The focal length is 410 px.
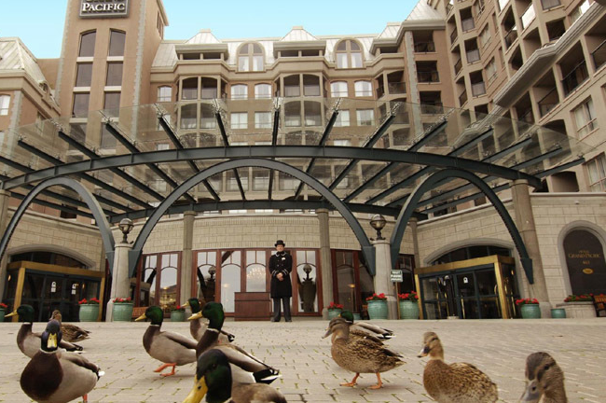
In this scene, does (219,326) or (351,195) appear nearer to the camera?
(219,326)

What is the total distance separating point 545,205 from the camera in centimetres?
2165

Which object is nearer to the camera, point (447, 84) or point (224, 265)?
point (224, 265)

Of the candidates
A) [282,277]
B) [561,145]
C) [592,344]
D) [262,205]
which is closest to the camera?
[592,344]

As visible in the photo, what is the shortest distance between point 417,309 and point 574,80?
19989mm

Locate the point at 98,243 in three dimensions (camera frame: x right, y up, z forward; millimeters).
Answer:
(-12636, -2605, 24362)

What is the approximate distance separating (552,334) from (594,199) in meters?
14.8

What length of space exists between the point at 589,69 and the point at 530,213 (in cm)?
1059

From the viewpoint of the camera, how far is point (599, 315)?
770 inches

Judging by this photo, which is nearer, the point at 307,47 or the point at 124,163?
the point at 124,163

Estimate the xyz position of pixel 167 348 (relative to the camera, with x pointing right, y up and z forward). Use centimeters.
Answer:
(-169, -182, 495)

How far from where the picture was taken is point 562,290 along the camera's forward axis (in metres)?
20.5

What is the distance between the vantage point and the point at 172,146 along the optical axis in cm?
1623

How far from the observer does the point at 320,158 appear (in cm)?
1712

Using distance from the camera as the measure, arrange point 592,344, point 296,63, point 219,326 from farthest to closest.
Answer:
point 296,63 → point 592,344 → point 219,326

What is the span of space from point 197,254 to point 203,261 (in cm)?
58

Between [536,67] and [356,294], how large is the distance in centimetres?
1936

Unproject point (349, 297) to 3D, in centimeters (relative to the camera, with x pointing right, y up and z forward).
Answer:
(251, -537, 2346)

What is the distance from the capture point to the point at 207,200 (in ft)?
84.6

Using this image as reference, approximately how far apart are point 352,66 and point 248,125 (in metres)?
28.7

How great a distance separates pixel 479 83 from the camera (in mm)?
37206

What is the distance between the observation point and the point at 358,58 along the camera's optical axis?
1672 inches

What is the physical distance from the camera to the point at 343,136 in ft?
54.5
